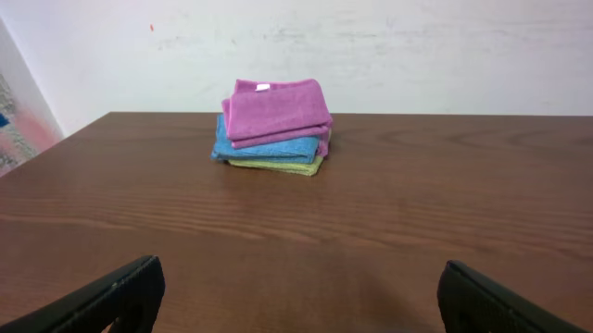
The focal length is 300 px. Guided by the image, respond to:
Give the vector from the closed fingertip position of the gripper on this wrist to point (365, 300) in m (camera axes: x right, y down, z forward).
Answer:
(0.060, 0.084, 0.169)

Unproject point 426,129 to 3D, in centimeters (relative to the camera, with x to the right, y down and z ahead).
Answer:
(22.9, -6.7, 53.6)

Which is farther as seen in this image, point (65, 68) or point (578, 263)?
point (65, 68)

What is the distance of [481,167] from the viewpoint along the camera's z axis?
42.5 centimetres

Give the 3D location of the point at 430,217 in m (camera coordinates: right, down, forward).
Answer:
(0.152, 0.058, 0.346)

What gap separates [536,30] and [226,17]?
559 mm

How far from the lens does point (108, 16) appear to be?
61.4cm

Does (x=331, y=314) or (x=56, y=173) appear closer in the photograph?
(x=331, y=314)

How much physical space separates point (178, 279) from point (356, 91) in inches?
18.87

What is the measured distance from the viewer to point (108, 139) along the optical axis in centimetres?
58.2

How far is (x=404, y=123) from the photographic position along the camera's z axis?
564 millimetres

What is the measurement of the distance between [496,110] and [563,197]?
28.2 cm

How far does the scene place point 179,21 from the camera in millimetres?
599

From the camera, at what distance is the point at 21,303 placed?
0.283m

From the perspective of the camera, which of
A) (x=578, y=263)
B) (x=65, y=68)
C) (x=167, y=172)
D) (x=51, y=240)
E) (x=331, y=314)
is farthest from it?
(x=65, y=68)

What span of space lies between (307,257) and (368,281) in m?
0.064

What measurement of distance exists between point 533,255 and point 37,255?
525 mm

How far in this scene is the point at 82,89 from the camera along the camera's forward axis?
0.714m

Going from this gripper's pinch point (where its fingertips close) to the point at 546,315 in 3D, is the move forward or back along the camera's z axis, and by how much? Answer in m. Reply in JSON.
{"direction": "back", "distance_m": 0.034}

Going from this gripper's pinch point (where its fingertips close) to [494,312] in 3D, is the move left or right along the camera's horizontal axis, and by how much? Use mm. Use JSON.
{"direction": "right", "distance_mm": 46}

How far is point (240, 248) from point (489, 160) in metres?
0.376

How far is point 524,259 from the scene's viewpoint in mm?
290

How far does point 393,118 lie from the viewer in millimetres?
583

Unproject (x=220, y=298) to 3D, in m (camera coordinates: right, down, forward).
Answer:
(-0.071, 0.120, 0.275)

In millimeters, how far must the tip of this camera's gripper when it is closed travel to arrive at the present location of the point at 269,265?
219

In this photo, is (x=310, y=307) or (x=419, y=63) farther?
(x=419, y=63)

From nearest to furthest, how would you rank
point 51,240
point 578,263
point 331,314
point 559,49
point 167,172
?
point 331,314 < point 578,263 < point 51,240 < point 167,172 < point 559,49
